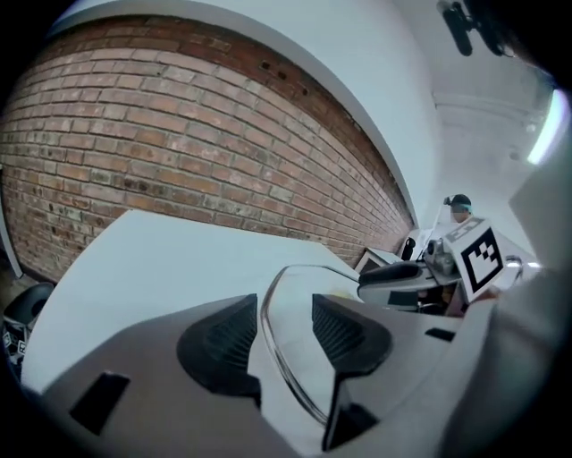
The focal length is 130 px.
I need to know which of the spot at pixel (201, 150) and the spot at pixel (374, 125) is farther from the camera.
the spot at pixel (374, 125)
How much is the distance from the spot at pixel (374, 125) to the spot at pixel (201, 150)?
about 0.798 meters
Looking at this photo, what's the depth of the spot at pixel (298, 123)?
about 0.494 meters
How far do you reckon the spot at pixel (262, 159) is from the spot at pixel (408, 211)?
about 2.303 meters
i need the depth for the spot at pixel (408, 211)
about 1.654 meters
